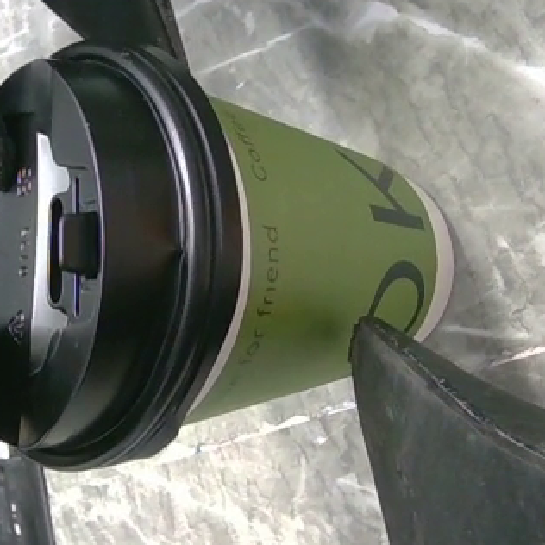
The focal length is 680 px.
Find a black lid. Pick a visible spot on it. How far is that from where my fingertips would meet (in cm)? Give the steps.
Where the fingertips would meet: at (170, 330), depth ≈ 14.9 cm
Black lid: at (106, 314), depth ≈ 11.0 cm
Forward = object depth - fingertip depth = 11.0 - 14.9 = -3.9 cm
Right of the fingertips ≈ -0.9 cm
Down from the fingertips ≈ -0.7 cm
Straight-line distance = √(forward² + right² + down²) = √((-3.9)² + (-0.9)² + (-0.7)²) = 4.1 cm
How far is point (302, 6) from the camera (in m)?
0.24
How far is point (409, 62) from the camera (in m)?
0.21
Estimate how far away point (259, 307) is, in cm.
12.8
